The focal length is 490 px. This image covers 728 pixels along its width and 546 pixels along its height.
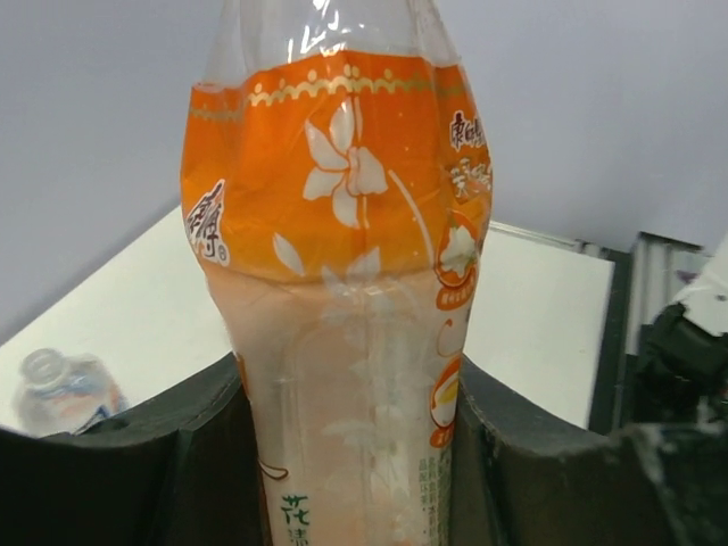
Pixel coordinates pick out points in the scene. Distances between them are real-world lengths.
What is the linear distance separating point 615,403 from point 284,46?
606mm

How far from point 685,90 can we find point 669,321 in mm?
341

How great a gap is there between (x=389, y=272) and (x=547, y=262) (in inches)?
28.60

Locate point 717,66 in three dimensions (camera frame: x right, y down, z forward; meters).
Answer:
(0.436, -0.255, 0.595)

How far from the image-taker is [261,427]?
8.4 cm

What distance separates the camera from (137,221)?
0.80 metres

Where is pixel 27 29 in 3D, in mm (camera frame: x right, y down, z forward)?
(-381, -277, 563)

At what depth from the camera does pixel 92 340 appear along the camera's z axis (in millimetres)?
641

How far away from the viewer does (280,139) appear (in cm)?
6.5

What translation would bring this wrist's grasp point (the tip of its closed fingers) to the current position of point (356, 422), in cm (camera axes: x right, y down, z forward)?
(0.1, 0.6, -6.9)

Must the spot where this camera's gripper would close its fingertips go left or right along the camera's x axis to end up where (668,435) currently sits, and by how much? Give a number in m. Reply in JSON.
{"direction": "right", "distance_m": 0.023}

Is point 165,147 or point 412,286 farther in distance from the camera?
point 165,147

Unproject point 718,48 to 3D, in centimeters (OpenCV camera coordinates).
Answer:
(42.8, -27.1, 58.2)

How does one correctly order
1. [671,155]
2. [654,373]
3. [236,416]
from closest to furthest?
1. [236,416]
2. [654,373]
3. [671,155]

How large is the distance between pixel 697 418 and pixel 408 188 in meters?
0.61

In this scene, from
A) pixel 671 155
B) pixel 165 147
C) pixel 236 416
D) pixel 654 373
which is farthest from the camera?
pixel 165 147

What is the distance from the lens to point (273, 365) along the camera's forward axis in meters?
0.08

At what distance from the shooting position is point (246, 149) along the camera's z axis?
0.07m

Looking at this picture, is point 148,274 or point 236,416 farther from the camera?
point 148,274

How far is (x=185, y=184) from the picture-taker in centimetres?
8.1

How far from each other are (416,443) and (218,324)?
1.998ft

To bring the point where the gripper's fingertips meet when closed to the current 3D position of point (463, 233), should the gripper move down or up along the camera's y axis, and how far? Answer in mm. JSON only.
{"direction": "up", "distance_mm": 25}

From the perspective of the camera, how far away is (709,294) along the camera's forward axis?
44.1 cm

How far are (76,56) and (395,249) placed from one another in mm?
719

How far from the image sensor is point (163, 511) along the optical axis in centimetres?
6.1

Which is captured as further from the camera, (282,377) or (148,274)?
(148,274)

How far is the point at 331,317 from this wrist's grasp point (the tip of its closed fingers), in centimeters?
8.0
